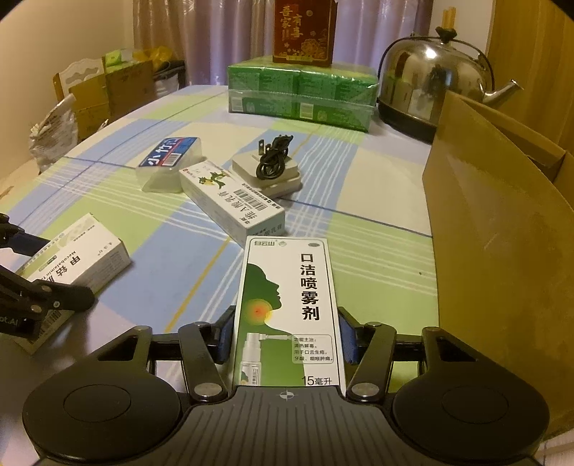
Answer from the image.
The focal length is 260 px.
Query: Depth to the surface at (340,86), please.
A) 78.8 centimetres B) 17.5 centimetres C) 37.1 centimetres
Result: C)
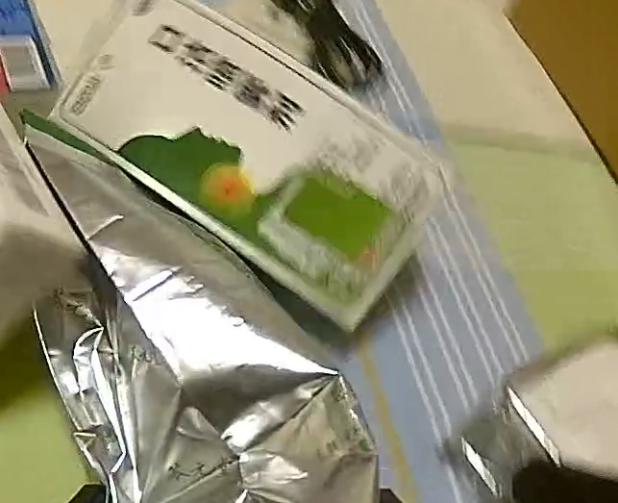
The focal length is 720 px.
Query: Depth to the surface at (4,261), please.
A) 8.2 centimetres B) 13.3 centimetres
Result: B)
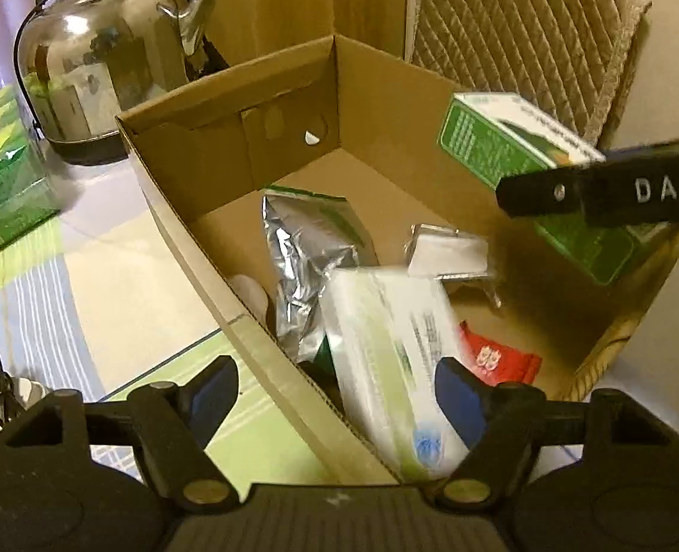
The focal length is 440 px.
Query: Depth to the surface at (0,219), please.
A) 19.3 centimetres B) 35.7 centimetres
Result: B)
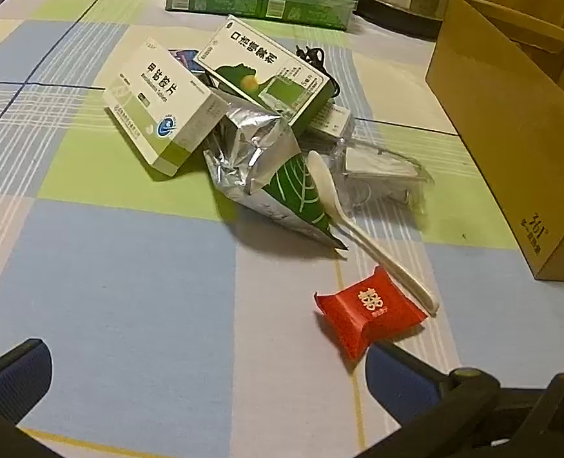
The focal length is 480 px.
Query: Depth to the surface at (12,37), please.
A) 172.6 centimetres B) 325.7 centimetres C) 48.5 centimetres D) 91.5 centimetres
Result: C)
